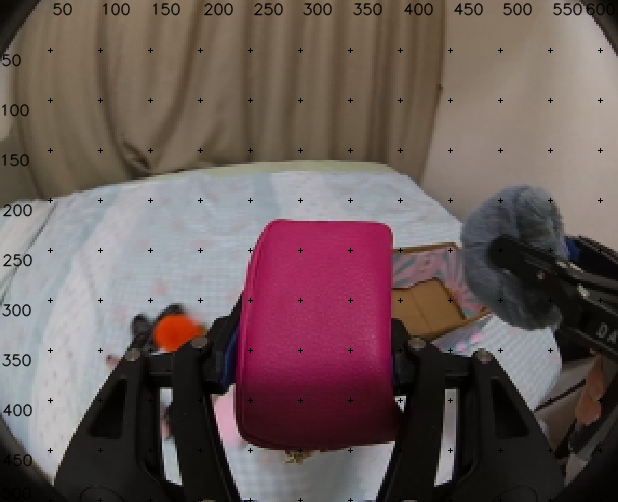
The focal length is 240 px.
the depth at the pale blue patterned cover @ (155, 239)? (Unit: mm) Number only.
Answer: 505
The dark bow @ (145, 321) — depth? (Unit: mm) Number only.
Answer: 310
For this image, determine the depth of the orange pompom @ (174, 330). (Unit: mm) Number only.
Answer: 281
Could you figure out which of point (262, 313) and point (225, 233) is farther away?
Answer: point (225, 233)
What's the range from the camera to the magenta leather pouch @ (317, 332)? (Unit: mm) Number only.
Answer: 75
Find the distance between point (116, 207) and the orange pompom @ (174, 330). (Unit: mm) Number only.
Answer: 586
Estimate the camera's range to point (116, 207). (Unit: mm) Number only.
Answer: 591
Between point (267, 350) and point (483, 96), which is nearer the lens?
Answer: point (267, 350)
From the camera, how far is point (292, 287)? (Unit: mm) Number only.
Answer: 85
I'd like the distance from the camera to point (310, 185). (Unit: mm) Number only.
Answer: 765
